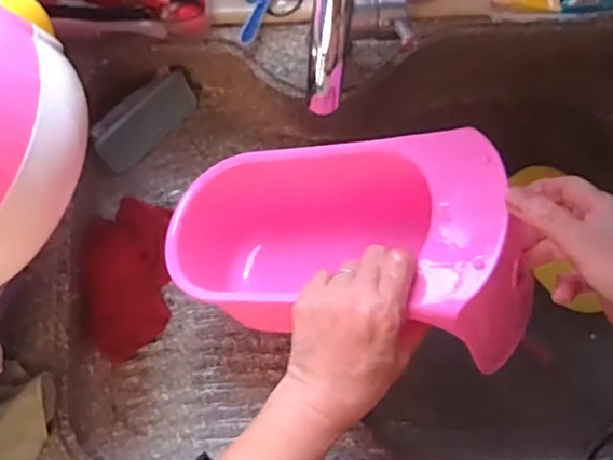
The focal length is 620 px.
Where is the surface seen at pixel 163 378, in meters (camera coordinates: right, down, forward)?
(-0.154, 0.160, 0.663)

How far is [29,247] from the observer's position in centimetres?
41.7

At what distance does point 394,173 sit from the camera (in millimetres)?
509

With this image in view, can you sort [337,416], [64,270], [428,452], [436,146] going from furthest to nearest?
[428,452], [64,270], [436,146], [337,416]

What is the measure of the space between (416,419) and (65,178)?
53.2 centimetres

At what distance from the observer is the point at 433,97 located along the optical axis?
85.0cm

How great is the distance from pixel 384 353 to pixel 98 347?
378 millimetres

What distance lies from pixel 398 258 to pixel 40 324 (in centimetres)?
40.7

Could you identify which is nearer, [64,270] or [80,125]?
[80,125]

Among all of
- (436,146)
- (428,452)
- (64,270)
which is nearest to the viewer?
(436,146)

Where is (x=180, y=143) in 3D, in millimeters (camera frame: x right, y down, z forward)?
(-160, -110, 783)

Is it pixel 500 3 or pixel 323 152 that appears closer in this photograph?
pixel 323 152

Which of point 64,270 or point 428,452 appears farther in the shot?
point 428,452

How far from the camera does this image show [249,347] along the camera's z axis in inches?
26.75

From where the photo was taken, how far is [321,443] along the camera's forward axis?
0.414 metres

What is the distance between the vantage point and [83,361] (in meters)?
0.660

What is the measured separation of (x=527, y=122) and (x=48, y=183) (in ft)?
2.211

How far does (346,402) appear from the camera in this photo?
1.379 feet

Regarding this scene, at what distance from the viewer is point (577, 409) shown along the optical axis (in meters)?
0.779

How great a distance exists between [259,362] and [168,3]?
1.305 feet

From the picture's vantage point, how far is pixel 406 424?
30.03 inches

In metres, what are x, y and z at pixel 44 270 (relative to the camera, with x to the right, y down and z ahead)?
(-0.277, 0.043, 0.651)

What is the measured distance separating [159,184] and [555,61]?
527mm
